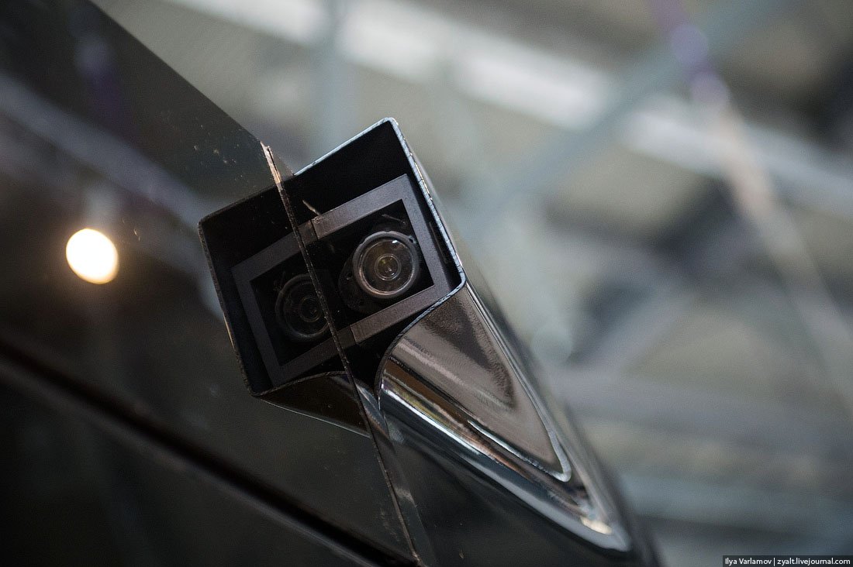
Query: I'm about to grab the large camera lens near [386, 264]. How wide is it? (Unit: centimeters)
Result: About 2 cm across.
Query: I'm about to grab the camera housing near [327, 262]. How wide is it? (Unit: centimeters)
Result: About 8 cm across.
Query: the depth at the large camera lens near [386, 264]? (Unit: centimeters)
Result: Roughly 35 cm.
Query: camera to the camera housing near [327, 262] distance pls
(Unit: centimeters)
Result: 35 cm or so.
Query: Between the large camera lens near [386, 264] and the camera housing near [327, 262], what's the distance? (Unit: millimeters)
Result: ~18 mm
